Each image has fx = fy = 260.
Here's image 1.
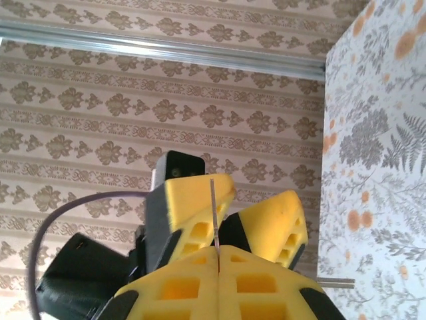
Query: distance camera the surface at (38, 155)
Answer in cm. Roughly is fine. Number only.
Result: 71
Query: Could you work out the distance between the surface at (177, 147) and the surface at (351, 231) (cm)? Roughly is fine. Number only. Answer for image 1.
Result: 47
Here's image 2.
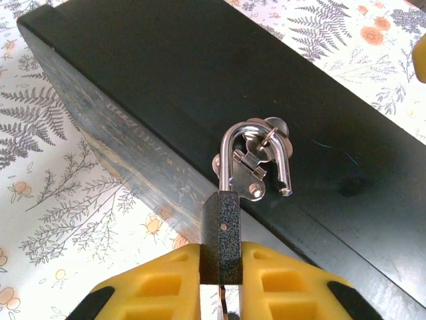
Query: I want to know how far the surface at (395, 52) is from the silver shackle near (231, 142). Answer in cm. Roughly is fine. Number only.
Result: 45
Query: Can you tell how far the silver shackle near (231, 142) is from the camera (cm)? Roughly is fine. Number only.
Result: 10
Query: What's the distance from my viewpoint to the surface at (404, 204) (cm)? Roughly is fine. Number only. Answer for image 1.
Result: 36
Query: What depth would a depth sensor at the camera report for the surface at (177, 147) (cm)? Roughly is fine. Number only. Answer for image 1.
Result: 73
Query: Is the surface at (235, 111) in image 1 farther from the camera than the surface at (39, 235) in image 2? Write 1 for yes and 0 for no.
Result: 1
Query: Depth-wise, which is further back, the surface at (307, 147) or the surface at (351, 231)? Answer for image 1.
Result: surface at (307, 147)
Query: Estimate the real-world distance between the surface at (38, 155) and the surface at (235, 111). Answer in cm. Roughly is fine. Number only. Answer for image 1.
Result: 57
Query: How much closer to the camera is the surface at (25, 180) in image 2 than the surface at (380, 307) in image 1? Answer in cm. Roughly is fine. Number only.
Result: 13
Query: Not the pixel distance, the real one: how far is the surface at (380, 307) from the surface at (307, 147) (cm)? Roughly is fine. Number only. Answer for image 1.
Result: 44
